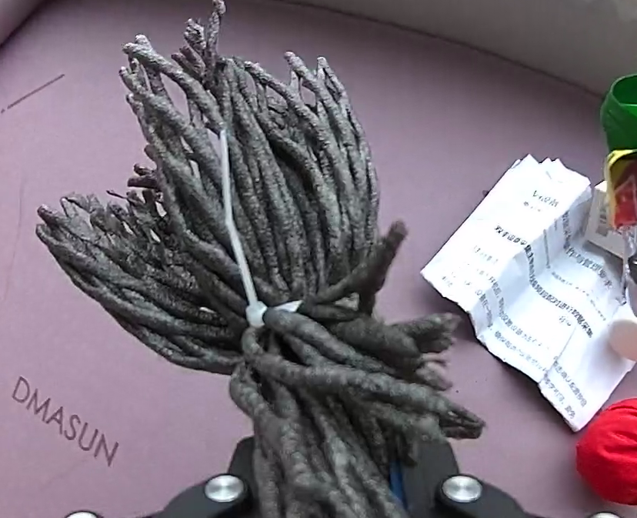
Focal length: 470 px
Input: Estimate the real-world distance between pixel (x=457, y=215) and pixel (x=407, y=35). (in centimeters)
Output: Approx. 21.1 centimeters.
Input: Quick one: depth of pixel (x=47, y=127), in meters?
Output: Approx. 0.451 meters.
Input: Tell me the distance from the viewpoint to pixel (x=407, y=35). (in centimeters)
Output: Approx. 44.8 centimeters.
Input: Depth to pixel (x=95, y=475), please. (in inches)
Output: Approx. 12.4 inches.
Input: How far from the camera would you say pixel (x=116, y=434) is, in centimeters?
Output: Approx. 32.7 centimeters.
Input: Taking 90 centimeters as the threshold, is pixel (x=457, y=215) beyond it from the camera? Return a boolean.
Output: False
